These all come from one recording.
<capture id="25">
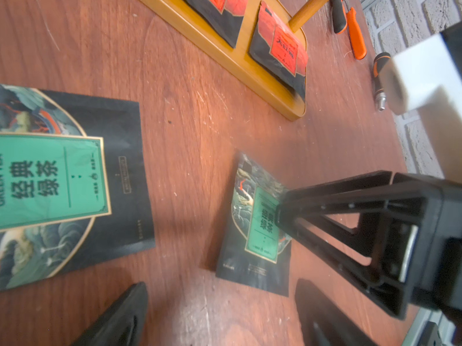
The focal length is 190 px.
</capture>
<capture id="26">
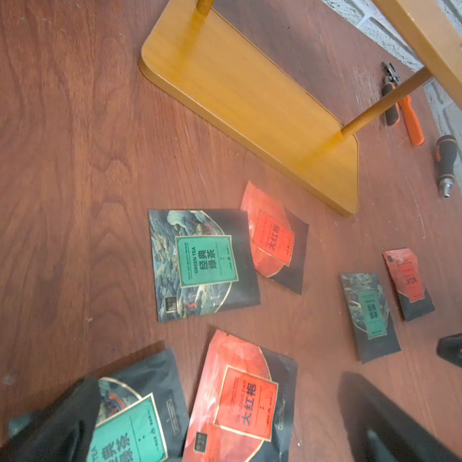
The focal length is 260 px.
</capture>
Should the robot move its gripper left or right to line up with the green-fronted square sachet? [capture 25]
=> Left
